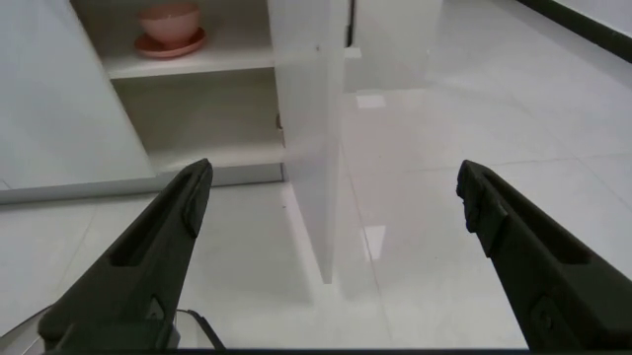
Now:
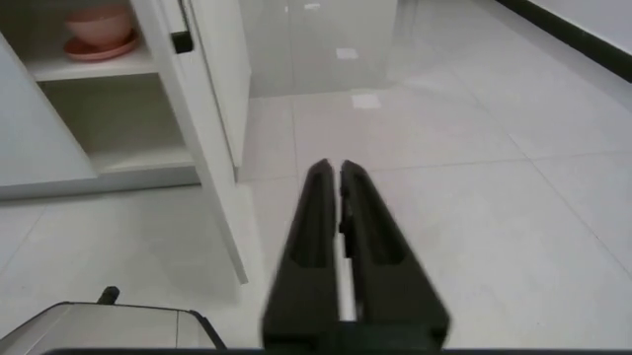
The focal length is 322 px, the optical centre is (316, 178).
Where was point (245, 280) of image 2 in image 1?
[328, 280]
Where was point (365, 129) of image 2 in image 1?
[411, 128]
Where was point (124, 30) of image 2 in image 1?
[194, 28]
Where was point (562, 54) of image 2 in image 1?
[592, 54]
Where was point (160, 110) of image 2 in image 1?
[209, 109]
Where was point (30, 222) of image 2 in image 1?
[83, 222]
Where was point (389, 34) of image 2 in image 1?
[429, 33]
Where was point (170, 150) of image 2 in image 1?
[226, 149]
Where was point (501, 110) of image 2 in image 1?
[541, 110]
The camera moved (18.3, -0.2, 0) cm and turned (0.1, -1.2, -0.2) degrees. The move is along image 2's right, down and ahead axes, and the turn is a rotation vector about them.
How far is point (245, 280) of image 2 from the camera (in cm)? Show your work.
Same point in image 1: (328, 280)
Lens distortion: small
Without the rotation = (328, 280) rotated by (-0.1, 1.2, 0.2) degrees = (334, 281)
Disparity in x = 334 − 245 = 89 px
Pixels from centre = 334 − 316 = 18 px
Depth = (focal length × move right − pixels from centre × move ahead) ÷ disparity = (322 × 18.3 − 18 × 0) ÷ 89 = (5892.6 − 0) ÷ 89 = 5892.6 ÷ 89 = 66.2 cm
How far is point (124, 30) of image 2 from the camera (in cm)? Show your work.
Same point in image 1: (194, 28)
Lens distortion: small
Without the rotation = (194, 28) rotated by (-0.1, 1.2, 0.2) degrees = (202, 29)
Disparity in x = 202 − 124 = 78 px
Pixels from centre = 202 − 316 = -114 px
Depth = (focal length × move right − pixels from centre × move ahead) ÷ disparity = (322 × 18.3 − (-114) × 0) ÷ 78 = (5892.6 − 0) ÷ 78 = 5892.6 ÷ 78 = 75.5 cm
